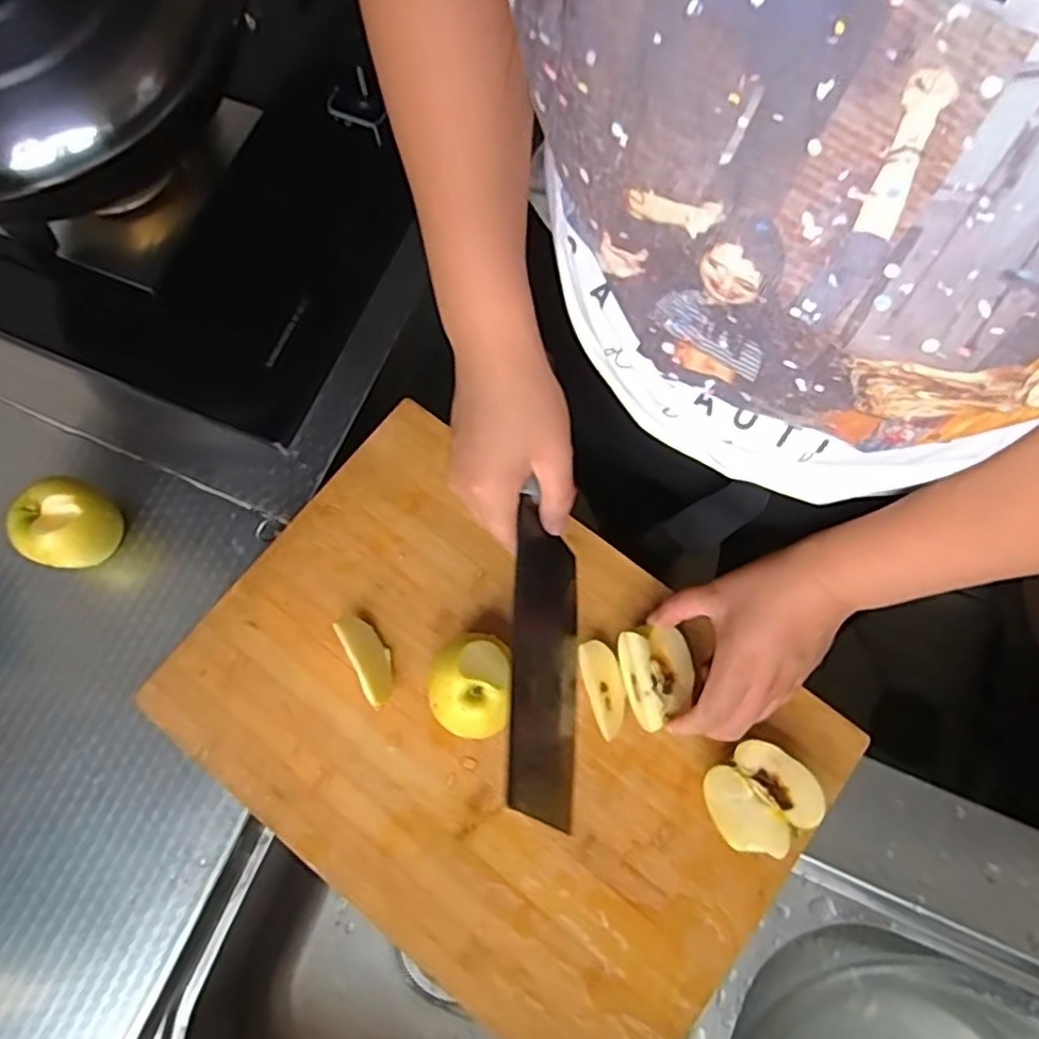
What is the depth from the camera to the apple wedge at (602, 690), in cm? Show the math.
Edge pixels: (589, 639), (615, 737)
Actual size across the line of sight ≈ 6.9 cm
Apparent size = √((615 − 589)² + (737 − 639)²) = 101 px
Focal length ≈ 730 px
Depth = focal length × actual size ÷ apparent size = 730 × 6.9 ÷ 101 = 49.9 cm
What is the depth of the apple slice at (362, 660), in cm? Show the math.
Edge pixels: (346, 614), (386, 701)
Actual size across the line of sight ≈ 6.6 cm
Apparent size = √((386 − 346)² + (701 − 614)²) = 96 px
Depth = focal length × actual size ÷ apparent size = 730 × 6.6 ÷ 96 = 50.2 cm
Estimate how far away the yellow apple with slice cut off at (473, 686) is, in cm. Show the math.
Edge pixels: (468, 633), (468, 740)
Actual size across the line of sight ≈ 7.0 cm
Apparent size = 740 − 633 = 107 px
Depth = focal length × actual size ÷ apparent size = 730 × 7.0 ÷ 107 = 47.8 cm
